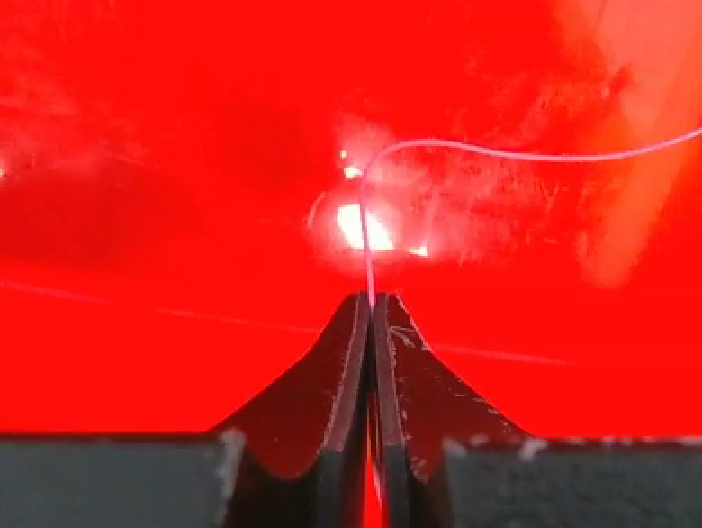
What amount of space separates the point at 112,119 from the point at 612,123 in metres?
0.127

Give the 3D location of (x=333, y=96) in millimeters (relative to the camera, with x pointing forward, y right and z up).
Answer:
(170, -4, 41)

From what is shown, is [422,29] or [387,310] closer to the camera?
[387,310]

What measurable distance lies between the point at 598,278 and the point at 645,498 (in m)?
0.180

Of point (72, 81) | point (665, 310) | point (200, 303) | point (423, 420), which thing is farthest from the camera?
point (665, 310)

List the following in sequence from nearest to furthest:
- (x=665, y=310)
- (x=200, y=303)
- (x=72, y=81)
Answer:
(x=72, y=81), (x=200, y=303), (x=665, y=310)

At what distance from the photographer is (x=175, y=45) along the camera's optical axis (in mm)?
159

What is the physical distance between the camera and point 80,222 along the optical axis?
0.577 feet

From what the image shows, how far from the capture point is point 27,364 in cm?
16.3

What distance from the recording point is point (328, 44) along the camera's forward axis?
0.542 feet

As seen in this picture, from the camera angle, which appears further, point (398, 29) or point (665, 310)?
point (665, 310)

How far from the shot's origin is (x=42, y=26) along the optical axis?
0.154 meters

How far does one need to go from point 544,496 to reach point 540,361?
18.1 centimetres

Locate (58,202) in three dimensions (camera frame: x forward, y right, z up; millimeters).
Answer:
(173, -71, 15)

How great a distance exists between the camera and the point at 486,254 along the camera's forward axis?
0.192m

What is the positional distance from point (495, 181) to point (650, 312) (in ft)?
0.224

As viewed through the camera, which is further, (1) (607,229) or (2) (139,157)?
(1) (607,229)

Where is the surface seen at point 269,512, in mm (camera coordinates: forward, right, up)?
(42, -5, -14)

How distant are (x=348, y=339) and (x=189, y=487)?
3.22 inches

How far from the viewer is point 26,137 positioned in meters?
0.164

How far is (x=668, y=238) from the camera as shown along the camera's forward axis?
0.200 m

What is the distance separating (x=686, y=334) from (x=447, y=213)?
90mm

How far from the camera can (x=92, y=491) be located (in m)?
0.032
